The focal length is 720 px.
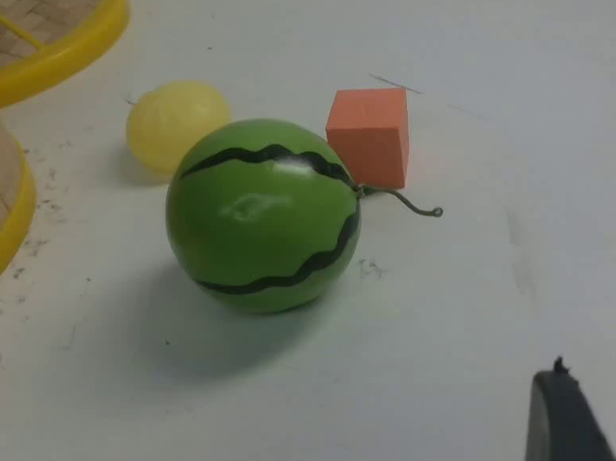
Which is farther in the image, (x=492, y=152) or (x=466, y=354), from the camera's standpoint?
(x=492, y=152)

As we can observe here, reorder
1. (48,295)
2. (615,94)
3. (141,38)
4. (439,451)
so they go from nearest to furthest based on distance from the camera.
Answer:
(439,451), (48,295), (615,94), (141,38)

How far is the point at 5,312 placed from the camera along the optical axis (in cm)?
33.4

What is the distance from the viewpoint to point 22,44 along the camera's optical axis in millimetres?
492

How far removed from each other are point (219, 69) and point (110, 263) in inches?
6.97

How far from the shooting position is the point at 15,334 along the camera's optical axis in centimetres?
32.3

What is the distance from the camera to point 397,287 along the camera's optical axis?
30.5 cm

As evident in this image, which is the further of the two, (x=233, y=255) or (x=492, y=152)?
(x=492, y=152)

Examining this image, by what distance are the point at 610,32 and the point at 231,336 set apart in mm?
299

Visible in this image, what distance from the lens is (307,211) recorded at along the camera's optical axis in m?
0.263

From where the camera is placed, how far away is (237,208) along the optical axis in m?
0.258

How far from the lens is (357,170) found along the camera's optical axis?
346 millimetres

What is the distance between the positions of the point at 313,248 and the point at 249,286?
0.028 meters

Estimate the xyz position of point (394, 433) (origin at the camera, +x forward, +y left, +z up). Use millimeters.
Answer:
(253, -31, -72)

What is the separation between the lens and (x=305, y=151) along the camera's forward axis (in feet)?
0.883

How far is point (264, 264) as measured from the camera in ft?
0.870

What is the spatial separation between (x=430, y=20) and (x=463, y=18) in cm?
2.2

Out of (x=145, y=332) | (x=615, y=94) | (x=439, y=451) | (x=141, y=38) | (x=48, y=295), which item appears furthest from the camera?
(x=141, y=38)

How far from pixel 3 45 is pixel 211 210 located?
0.306 meters

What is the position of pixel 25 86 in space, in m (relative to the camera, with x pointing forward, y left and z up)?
(0.476, 0.179, 0.092)

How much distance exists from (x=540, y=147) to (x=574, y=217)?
0.055 m

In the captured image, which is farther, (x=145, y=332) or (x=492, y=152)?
(x=492, y=152)

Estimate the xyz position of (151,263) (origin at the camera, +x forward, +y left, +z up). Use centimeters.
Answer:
(34.2, 7.3, -1.6)
